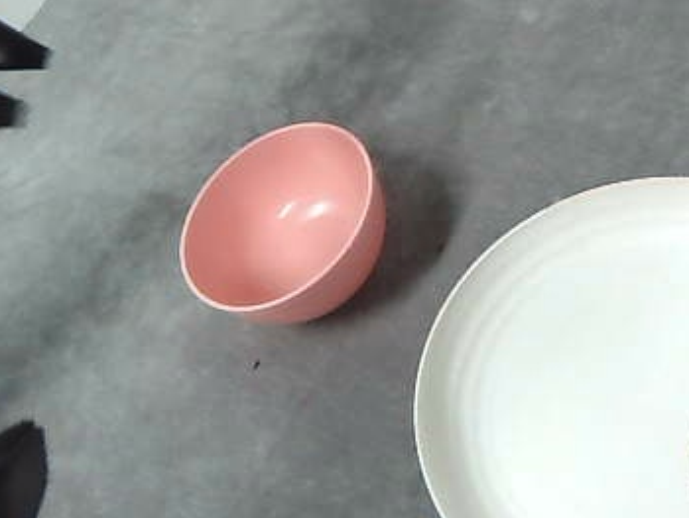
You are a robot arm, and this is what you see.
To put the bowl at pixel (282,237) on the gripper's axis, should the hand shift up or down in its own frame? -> Down.
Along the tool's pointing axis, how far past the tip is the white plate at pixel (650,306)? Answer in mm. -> 262mm.
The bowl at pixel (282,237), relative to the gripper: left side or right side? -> Left.
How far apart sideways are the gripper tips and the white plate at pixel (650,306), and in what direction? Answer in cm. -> Right 12.8cm.
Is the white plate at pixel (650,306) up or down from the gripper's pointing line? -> Down.
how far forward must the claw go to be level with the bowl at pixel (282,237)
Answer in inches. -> 15.2in.
